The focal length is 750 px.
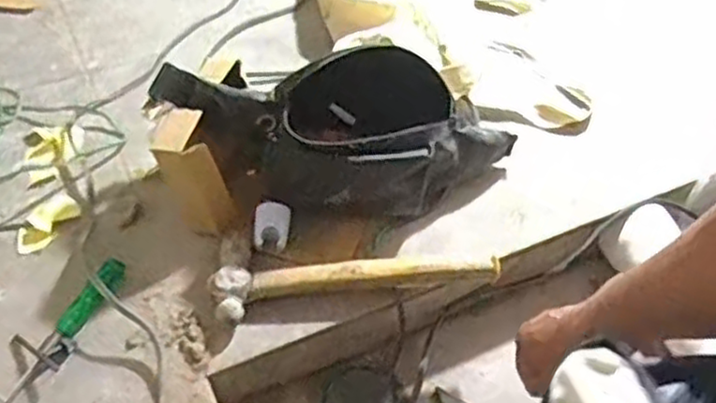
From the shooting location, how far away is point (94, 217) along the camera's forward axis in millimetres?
867

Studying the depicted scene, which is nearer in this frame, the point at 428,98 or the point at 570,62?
the point at 428,98

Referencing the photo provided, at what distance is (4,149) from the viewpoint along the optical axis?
0.934m

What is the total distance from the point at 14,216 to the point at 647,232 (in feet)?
2.459

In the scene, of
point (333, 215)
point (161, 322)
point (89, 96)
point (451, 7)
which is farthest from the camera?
point (451, 7)

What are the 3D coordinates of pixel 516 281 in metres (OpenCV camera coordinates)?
(0.191, 0.096, 0.894)

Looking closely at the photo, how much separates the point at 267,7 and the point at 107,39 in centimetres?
23.9

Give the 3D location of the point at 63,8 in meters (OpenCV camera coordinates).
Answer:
(-0.439, -0.287, 1.111)

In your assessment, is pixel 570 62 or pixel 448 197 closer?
pixel 448 197

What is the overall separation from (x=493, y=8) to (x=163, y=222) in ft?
2.012

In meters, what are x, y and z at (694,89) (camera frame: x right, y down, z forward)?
(0.469, -0.156, 1.036)

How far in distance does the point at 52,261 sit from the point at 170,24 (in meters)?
0.447

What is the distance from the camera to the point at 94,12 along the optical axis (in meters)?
1.114

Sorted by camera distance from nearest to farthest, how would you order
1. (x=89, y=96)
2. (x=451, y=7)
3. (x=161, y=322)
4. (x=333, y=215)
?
(x=161, y=322), (x=333, y=215), (x=89, y=96), (x=451, y=7)

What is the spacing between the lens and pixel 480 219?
2.981ft

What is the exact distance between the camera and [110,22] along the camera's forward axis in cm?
110.4

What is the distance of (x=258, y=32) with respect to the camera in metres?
1.102

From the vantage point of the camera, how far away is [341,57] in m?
0.818

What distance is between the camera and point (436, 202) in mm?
914

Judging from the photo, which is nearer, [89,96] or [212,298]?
[212,298]

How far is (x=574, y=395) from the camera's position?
40.2 cm

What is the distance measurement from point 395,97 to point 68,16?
1.816ft

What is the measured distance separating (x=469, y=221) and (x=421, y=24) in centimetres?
29.9
